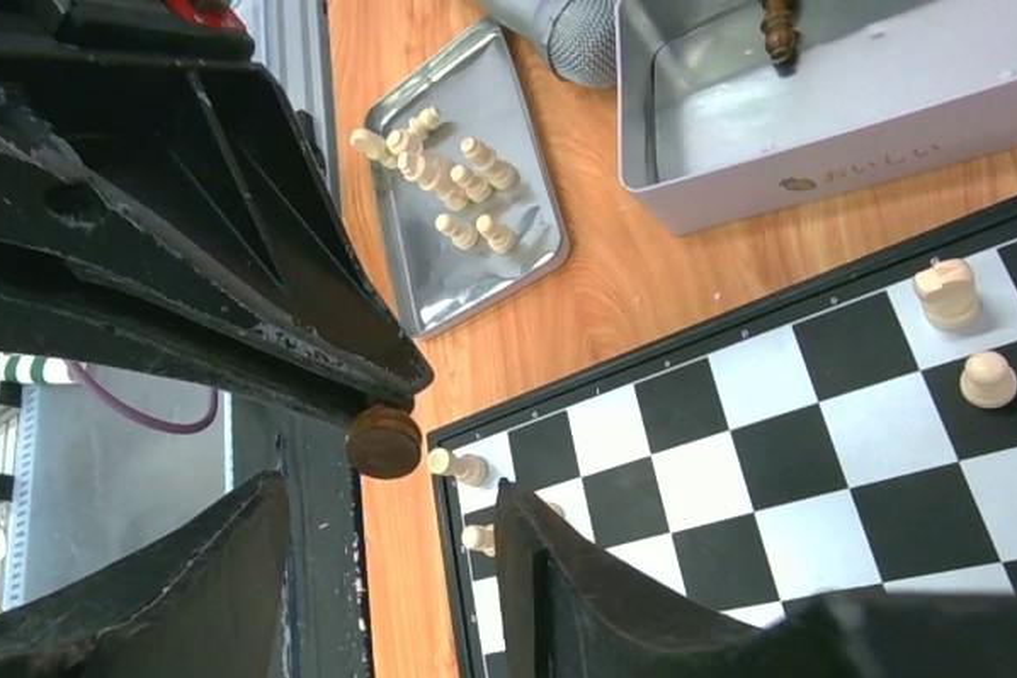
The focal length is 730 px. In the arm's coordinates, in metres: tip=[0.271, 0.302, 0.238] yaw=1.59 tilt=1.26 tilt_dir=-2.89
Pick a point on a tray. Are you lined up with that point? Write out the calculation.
Tray: pixel (453, 281)
Spot straight below the gripper: (698, 563)
Offset right in the image: about -0.134 m
Offset up in the image: about 0.181 m
Image right, in the arm's axes = (cos(yaw), sin(yaw)) = (cos(1.59), sin(1.59)) = (-0.019, 1.000)
Image up, in the arm's axes = (-sin(yaw), cos(yaw)) = (-1.000, -0.019)
Move = offset right * image right + offset up * image up = -0.134 * (-0.019, 1.000) + 0.181 * (-1.000, -0.019) = (-0.178, -0.137) m
New position = tip + move = (0.271, 0.302) + (-0.178, -0.137) = (0.093, 0.165) m
Distance to move = sqrt((-0.178)^2 + (-0.137)^2) = 0.225 m
Lined up (within 0.02 m)? 0.225 >= 0.02, so no
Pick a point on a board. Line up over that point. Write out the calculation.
Board: pixel (772, 457)
Spot straight below the gripper: (698, 563)
Offset right in the image: about 0.035 m
Offset up in the image: about 0.039 m
Image right, in the arm's axes = (cos(yaw), sin(yaw)) = (cos(1.59), sin(1.59)) = (-0.019, 1.000)
Image up, in the arm's axes = (-sin(yaw), cos(yaw)) = (-1.000, -0.019)
Move = offset right * image right + offset up * image up = 0.035 * (-0.019, 1.000) + 0.039 * (-1.000, -0.019) = (-0.040, 0.034) m
New position = tip + move = (0.271, 0.302) + (-0.040, 0.034) = (0.231, 0.336) m
Distance to move = sqrt((-0.040)^2 + 0.034^2) = 0.052 m
Lined up already (within 0.02 m)? 0.052 >= 0.02, so no
